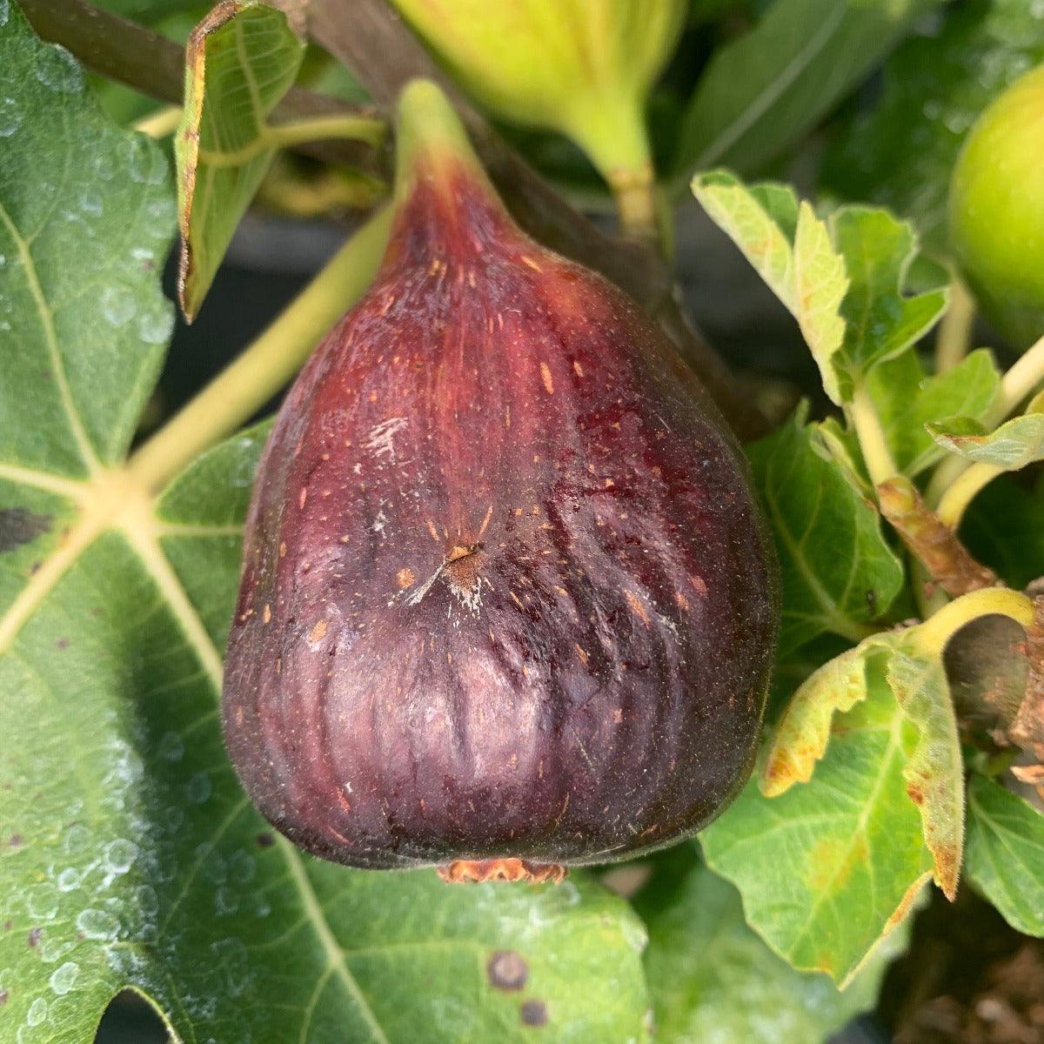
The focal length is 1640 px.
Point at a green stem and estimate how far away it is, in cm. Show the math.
Location: (263, 360)
Edges: (142, 484), (391, 212)
Size in pixels = √((391 - 142)² + (484 - 212)²) = 369 px
Actual size ≈ 3.5 cm
Depth = focal length · actual size / size in pixels = 1640 · 3.5 / 369 = 15.6 cm
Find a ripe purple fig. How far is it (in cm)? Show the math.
Location: (492, 564)
Edges: (430, 88), (511, 877)
Size in pixels = √((511 - 430)² + (877 - 88)²) = 793 px
Actual size ≈ 6.0 cm
Depth = focal length · actual size / size in pixels = 1640 · 6.0 / 793 = 12.4 cm
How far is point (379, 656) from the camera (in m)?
0.121
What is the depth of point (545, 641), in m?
0.119
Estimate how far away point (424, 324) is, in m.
0.128
